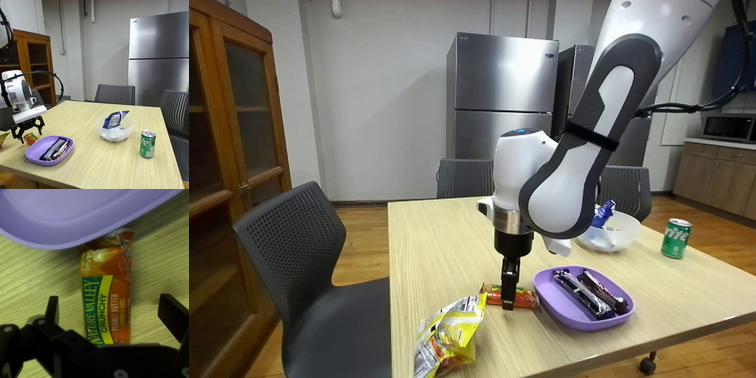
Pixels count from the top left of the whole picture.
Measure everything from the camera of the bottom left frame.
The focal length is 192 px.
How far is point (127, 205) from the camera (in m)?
0.144
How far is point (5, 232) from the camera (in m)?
0.141
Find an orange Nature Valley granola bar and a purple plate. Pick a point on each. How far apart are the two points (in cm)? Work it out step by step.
Orange Nature Valley granola bar: pixel (106, 294), depth ≈ 15.3 cm
Purple plate: pixel (58, 237), depth ≈ 15.0 cm
Offset across the image ≈ 5.9 cm
Depth offset = 15.3 − 15.0 = 0.3 cm
Total distance = √(offset across the image² + depth offset²) = √(5.9² + 0.3²) = 5.9 cm
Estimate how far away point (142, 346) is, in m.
0.098
